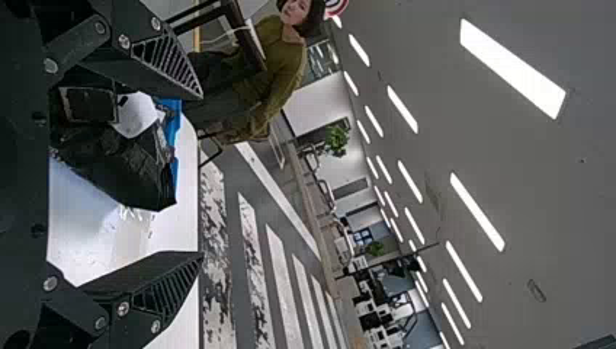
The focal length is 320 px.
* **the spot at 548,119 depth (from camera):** 245.6 centimeters
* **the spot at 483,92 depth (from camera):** 321.8 centimeters
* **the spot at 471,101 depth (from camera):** 349.0 centimeters
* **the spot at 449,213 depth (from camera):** 566.7 centimeters
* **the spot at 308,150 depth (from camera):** 837.4 centimeters
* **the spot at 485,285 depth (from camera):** 529.5 centimeters
